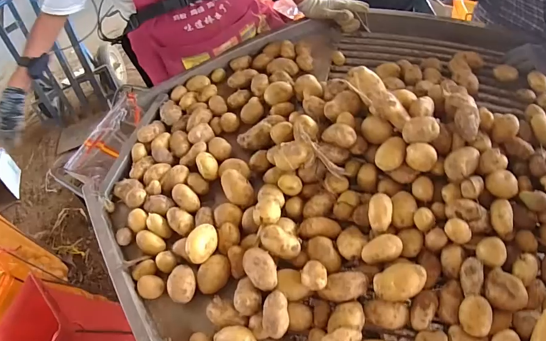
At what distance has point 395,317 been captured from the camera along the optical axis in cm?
46.8

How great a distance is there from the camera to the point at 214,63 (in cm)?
91.1

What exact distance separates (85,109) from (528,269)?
252.6cm

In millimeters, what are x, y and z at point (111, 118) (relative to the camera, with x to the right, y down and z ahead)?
(-462, -168, 1014)

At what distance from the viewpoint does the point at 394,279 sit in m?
0.47

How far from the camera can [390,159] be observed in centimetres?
56.7

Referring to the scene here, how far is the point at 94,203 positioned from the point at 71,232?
113.1 cm

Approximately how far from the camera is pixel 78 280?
1.48 metres

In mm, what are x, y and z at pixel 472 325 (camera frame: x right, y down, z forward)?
(269, 192, 413)

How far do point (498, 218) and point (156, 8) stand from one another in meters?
0.81

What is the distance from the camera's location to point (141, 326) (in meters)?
0.53

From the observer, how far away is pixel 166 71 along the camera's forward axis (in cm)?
89.3

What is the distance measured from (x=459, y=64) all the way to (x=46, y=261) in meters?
1.71

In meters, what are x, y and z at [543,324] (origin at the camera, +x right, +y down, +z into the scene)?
(0.366, 0.181, 0.371)

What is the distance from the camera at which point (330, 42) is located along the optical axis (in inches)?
36.32

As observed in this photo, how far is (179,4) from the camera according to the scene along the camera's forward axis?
0.77 metres
